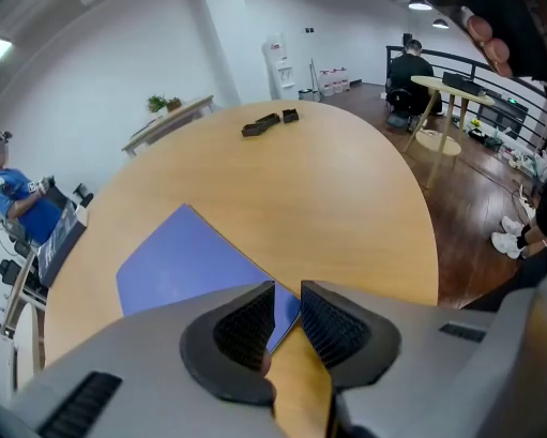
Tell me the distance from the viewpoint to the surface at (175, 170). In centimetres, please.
32.8 centimetres
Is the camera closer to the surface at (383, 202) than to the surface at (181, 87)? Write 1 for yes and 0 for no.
1
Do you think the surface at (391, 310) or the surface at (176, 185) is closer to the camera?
the surface at (391, 310)
